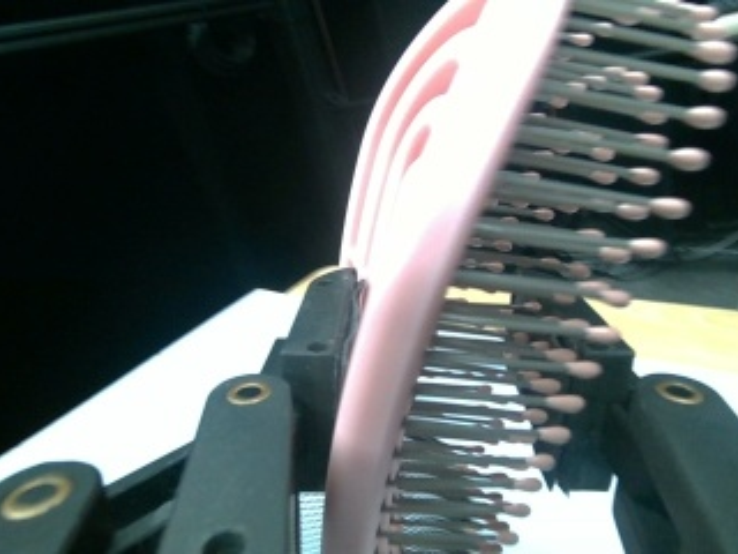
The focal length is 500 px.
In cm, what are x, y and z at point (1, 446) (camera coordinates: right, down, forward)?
(-68.6, 31.7, 96.5)

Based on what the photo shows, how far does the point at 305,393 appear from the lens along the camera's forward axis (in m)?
0.074

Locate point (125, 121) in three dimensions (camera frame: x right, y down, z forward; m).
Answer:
(-0.504, -0.324, 1.062)

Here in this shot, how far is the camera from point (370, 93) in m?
1.361

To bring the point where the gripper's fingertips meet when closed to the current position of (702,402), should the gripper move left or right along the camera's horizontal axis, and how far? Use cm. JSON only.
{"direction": "right", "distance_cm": 3.0}

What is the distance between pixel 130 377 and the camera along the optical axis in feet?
1.479

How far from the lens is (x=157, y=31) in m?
1.091

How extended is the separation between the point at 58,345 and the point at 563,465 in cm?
114.4

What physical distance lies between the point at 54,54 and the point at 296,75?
1.656 feet

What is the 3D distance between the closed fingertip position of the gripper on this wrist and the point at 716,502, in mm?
68

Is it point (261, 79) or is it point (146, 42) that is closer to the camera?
point (146, 42)

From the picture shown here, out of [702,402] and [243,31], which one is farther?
[243,31]

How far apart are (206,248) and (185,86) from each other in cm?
37.2

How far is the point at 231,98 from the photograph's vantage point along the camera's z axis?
4.068ft

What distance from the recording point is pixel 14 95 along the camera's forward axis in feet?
2.997

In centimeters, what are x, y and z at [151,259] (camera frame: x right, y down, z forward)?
(-48.3, -3.8, 113.8)

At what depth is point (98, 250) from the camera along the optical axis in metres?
1.051

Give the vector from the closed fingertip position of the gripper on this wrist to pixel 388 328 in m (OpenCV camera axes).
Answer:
(-0.012, 0.000, -0.051)

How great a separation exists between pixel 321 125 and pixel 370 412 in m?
1.283

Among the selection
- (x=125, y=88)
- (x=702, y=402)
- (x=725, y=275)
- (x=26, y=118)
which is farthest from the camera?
(x=725, y=275)

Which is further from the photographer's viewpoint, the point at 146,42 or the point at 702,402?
the point at 146,42

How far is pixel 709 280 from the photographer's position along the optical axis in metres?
1.491

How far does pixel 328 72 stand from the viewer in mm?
1266

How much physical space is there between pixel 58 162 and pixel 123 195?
0.131m

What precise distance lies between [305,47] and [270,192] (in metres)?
0.373

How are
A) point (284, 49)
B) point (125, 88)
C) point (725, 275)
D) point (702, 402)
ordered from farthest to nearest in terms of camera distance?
point (725, 275)
point (284, 49)
point (125, 88)
point (702, 402)

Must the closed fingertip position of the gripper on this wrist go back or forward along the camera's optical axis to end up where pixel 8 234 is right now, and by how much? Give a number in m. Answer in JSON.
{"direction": "forward", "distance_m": 0.820}
